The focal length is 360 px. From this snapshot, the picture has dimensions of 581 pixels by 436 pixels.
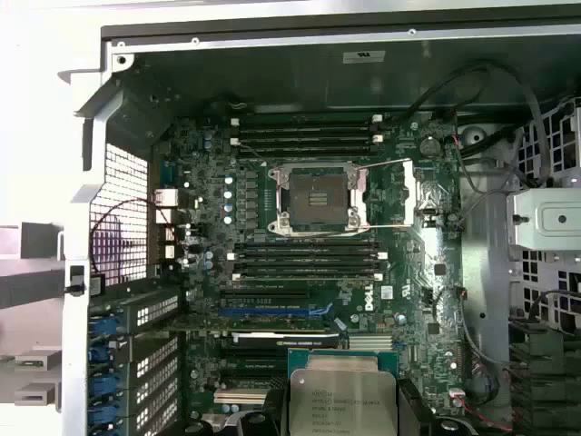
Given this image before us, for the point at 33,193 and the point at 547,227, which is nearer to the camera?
the point at 547,227

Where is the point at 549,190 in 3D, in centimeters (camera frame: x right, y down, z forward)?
(20.3, -2.6, 27.9)

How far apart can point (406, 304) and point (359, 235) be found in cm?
8.6

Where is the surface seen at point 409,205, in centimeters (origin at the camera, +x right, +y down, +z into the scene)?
(12.4, -1.8, 37.4)

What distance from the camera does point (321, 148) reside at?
0.378 m

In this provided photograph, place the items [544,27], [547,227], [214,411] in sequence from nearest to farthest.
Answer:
[544,27] → [547,227] → [214,411]

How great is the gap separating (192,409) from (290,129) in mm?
309

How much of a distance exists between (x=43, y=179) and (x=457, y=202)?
1.452 feet

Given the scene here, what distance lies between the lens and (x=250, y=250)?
0.379 m

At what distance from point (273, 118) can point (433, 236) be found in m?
0.208

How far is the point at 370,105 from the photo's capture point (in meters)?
0.352

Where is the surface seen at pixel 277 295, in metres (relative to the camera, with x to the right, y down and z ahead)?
(-0.014, 0.076, 0.377)

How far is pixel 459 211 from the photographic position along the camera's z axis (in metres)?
0.371

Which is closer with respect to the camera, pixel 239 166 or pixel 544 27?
pixel 544 27

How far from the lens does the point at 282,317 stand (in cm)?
37.3

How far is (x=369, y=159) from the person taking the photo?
37.6 centimetres

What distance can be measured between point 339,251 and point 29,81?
38.7 centimetres

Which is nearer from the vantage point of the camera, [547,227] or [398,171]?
[547,227]

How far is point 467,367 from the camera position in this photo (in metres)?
0.368

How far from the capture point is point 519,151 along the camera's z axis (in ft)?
1.213

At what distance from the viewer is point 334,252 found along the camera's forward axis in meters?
0.377

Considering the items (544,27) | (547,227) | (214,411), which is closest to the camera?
(544,27)

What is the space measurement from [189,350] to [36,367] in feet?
0.552
